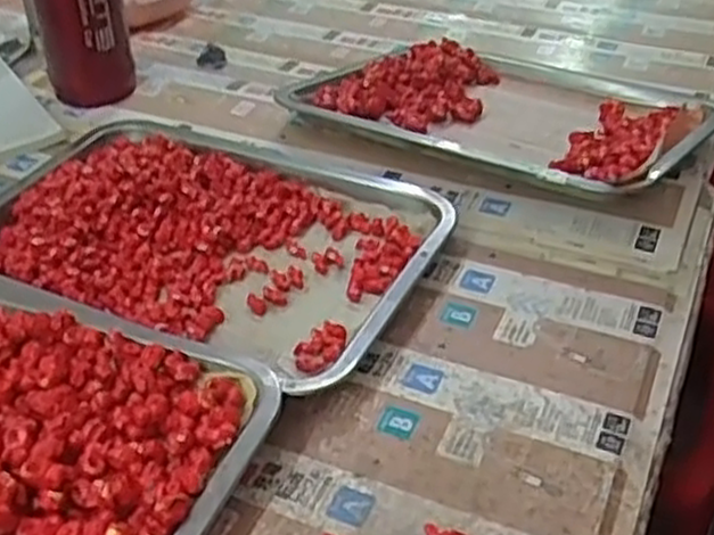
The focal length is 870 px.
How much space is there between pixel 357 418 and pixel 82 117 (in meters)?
0.421

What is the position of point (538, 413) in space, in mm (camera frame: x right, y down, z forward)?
(98, 79, 473)

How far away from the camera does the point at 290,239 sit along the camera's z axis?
59.8 centimetres

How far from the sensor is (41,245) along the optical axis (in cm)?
56.8

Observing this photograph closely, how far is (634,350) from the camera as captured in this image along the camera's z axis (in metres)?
0.509

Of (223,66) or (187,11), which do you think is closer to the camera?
(223,66)

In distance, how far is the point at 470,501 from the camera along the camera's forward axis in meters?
0.427

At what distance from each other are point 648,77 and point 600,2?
0.225 metres

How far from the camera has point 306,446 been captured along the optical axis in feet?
1.505

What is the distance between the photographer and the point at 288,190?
2.070 ft

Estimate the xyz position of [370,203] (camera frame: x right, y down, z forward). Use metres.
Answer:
(0.010, -0.046, 0.620)

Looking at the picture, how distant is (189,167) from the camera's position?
0.625 meters

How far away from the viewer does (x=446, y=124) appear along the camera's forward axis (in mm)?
714

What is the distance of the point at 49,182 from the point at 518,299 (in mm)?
342

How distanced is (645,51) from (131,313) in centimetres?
61.2

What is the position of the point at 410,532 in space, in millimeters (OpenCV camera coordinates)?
(25, 126, 414)

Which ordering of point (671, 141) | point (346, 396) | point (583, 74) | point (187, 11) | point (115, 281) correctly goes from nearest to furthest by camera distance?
point (346, 396)
point (115, 281)
point (671, 141)
point (583, 74)
point (187, 11)

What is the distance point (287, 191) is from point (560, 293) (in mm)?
207

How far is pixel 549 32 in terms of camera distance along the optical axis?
3.044 feet

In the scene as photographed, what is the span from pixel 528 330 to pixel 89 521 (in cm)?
27.2

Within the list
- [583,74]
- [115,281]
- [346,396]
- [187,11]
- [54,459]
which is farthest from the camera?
[187,11]

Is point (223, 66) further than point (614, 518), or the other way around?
point (223, 66)

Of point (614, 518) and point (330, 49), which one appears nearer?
point (614, 518)
